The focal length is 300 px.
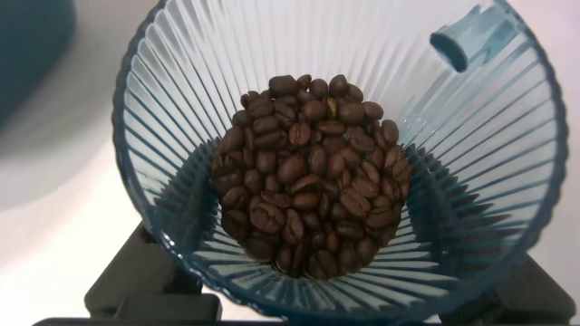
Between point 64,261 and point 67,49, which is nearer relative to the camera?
point 64,261

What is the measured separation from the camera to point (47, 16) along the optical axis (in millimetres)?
178

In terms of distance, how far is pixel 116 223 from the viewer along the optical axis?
169 mm

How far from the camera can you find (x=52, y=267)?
16.0 centimetres

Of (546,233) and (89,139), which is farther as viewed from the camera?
(89,139)

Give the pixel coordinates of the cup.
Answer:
(182,100)

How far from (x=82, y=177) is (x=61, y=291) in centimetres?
6.5

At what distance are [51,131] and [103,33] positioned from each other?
0.09 metres

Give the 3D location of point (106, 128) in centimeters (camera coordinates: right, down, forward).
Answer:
(-11.9, -2.5, 19.1)

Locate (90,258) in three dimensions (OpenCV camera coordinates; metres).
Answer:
(-0.110, 0.051, 0.162)

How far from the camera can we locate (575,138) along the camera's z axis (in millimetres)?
189

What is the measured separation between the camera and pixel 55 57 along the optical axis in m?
0.20

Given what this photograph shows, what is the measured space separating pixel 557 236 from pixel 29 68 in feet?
1.09

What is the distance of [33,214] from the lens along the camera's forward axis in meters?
0.17

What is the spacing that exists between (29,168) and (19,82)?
0.05m

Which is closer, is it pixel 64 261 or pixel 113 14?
pixel 64 261

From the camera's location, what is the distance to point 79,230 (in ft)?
0.55

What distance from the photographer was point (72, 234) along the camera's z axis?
0.547 feet
